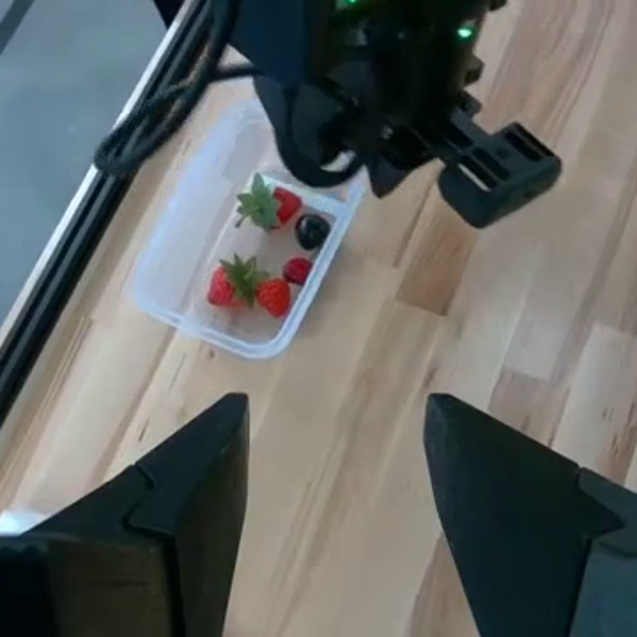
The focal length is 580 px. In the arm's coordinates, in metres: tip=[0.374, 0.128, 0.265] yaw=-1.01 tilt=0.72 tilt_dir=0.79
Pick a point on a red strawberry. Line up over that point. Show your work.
Red strawberry: at (298, 268)
Spot straight below the gripper: (401, 496)
Gap right in the picture ≈ -0.063 m
Gap up in the picture ≈ 0.159 m
Picture right, in the arm's axes = (cos(yaw), sin(yaw)) = (cos(-1.01), sin(-1.01)) = (0.532, -0.847)
Picture up, in the arm's axes = (-sin(yaw), cos(yaw)) = (0.847, 0.532)
Move = gap right * picture right + gap up * picture up = -0.063 * (0.532, -0.847) + 0.159 * (0.847, 0.532) = (0.101, 0.138) m
New position = tip + move = (0.374, 0.128) + (0.101, 0.138) = (0.475, 0.266) m
Length of the move = sqrt(0.101^2 + 0.138^2) = 0.171 m
Lined up before moving (within 0.02 m)? 0.171 >= 0.02, so no
